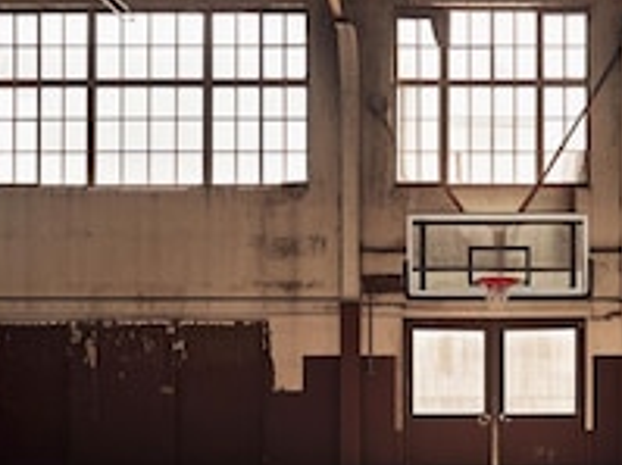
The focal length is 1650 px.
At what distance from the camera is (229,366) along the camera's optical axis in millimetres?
26373

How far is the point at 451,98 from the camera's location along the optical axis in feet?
86.4

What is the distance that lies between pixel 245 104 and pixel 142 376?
461 cm

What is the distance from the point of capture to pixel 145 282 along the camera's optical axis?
26585 mm

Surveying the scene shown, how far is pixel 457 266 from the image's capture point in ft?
84.3

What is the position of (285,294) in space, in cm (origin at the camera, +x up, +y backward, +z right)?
(-99, -2630, -38)

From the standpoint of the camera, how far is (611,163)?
25.9 metres

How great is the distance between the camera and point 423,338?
26.4 meters

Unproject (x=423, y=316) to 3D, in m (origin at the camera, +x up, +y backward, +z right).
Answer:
(-1.34, -26.27, 1.79)

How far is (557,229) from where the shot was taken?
25.6 meters

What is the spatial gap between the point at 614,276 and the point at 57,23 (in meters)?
9.74

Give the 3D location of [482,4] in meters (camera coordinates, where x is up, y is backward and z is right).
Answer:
(3.65, -26.40, 2.75)

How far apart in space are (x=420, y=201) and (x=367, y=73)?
2207 millimetres

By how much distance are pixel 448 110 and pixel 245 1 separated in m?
3.68

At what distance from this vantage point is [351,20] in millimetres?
26355

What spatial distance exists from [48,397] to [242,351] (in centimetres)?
315

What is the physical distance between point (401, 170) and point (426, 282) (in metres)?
1.91

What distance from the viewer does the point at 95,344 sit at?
2663 cm
